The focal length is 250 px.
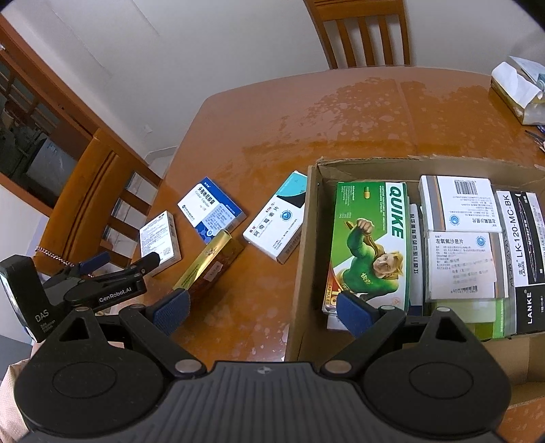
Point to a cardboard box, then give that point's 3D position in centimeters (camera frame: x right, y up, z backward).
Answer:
(303, 245), at (3.2, -0.9, -20.4)

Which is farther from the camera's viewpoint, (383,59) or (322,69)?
(322,69)

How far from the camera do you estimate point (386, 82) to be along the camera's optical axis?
40.2cm

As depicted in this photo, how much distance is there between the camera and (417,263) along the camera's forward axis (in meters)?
0.222

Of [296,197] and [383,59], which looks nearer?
[296,197]

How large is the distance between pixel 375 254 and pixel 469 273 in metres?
0.091

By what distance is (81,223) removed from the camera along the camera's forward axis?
50.4cm

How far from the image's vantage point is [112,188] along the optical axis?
0.572m

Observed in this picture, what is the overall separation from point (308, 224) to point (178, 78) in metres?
1.389

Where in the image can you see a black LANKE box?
[524,259]

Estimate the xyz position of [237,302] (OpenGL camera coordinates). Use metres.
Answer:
(-0.035, -0.089, -0.321)

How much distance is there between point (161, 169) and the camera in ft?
6.122

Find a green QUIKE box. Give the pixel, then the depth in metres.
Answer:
[371,245], 0.207 metres

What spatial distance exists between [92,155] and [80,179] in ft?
0.228

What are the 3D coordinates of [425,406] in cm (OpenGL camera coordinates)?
(3.5, -3.8, -3.7)

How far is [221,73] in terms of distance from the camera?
1.116 meters

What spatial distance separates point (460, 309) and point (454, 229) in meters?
0.073

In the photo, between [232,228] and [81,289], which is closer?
[81,289]

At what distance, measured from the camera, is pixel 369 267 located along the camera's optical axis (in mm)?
200

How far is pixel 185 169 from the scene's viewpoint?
493 millimetres
